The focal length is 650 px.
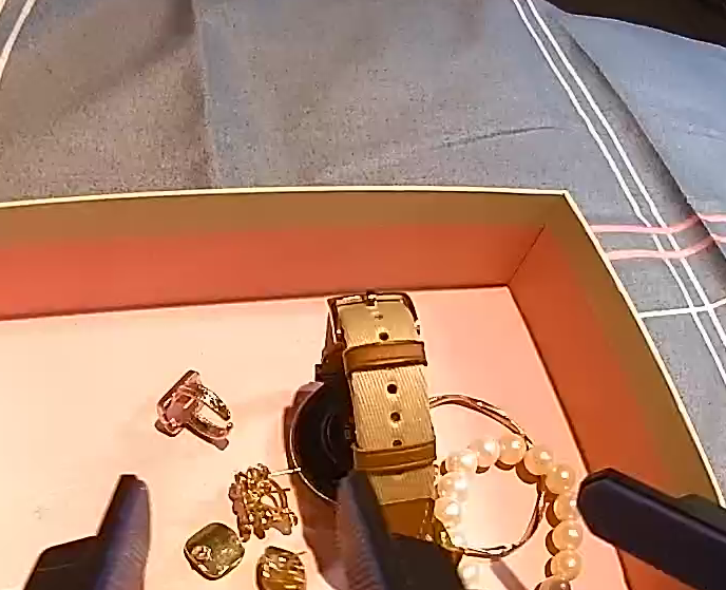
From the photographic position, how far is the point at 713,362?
9.92 inches

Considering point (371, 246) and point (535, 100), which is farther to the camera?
point (535, 100)

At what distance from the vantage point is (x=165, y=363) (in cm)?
18.5

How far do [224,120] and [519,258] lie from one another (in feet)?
0.413

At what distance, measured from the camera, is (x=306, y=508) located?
171 mm

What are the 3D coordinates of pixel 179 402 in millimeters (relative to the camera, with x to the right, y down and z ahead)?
(-51, 30, 175)

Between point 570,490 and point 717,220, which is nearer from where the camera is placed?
point 570,490

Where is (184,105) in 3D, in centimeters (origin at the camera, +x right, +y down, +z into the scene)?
(-7.0, -7.8, 24.8)

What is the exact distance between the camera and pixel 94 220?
0.522 ft

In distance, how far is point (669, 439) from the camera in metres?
0.169

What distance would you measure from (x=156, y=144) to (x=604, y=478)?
0.193 m

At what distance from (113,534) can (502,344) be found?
0.526 ft

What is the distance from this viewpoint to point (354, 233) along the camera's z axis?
197mm

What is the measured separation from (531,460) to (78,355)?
0.467 feet

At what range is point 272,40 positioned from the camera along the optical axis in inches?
11.50

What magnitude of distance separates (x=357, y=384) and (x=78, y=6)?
247 mm

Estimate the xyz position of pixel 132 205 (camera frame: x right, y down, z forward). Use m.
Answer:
(-0.059, -0.024, 0.160)

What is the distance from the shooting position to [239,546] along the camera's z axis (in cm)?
15.7

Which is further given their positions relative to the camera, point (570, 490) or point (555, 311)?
point (555, 311)

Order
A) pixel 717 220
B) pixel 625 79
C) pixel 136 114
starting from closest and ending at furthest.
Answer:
pixel 136 114 → pixel 717 220 → pixel 625 79

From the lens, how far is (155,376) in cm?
18.2

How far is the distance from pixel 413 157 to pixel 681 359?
14.0cm

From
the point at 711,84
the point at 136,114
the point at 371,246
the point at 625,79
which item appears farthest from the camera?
the point at 711,84
